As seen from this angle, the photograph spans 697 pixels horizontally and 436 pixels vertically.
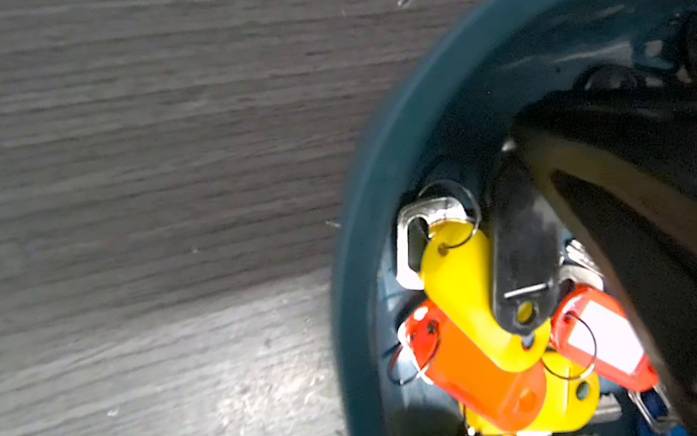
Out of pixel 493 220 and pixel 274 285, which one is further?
pixel 274 285

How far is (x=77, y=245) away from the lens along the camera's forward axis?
12.0 cm

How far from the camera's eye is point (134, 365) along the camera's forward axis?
0.424ft

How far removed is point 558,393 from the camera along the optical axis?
0.379 feet

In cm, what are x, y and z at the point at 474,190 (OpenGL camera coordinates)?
(3.0, 0.6, -11.4)

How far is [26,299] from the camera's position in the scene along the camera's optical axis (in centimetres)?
12.1

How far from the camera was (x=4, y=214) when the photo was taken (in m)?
0.116

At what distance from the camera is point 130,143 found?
0.385 ft

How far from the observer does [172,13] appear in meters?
0.113

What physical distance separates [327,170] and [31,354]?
7.7cm

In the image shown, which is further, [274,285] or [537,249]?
[274,285]

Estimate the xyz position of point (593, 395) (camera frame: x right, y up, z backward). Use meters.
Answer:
(0.063, -0.042, -0.125)

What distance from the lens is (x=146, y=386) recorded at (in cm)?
13.1

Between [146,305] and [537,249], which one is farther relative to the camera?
[146,305]

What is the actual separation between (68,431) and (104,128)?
68 mm

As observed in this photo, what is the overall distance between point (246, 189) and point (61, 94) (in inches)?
1.65

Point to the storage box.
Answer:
(357, 344)
